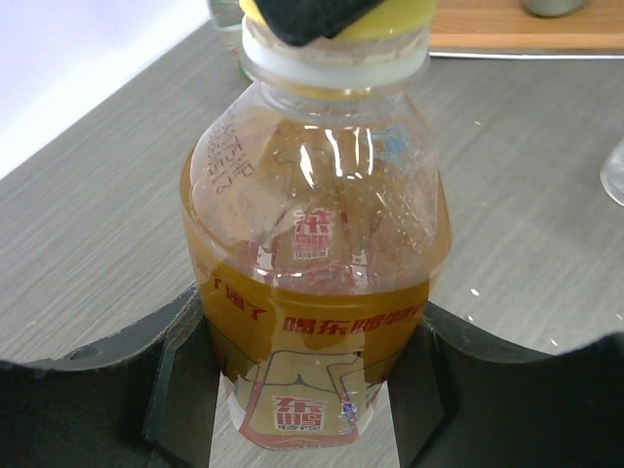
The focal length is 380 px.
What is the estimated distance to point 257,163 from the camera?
0.078m

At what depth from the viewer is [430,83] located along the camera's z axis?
0.406m

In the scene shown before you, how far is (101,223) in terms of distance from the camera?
0.414 meters

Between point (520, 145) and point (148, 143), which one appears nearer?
point (520, 145)

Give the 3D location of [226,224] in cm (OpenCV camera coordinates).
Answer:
(-1.8, -0.2, 7.9)

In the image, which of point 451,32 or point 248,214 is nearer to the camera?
point 248,214

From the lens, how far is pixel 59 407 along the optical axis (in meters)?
0.050

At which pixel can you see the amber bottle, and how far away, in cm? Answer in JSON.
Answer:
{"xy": [317, 262], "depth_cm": 7.7}

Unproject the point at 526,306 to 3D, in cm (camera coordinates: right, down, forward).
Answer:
(16.0, 5.3, 28.5)

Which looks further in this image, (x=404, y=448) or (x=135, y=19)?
(x=135, y=19)

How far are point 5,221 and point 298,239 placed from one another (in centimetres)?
51.5

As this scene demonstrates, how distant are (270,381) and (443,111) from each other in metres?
0.355

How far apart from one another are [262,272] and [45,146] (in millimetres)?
550

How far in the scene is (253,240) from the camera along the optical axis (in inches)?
3.05

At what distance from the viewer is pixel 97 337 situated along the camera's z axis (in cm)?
35.1

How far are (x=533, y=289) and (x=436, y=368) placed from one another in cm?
24.9

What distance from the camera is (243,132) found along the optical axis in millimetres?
80

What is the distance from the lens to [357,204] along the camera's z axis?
7.8 cm
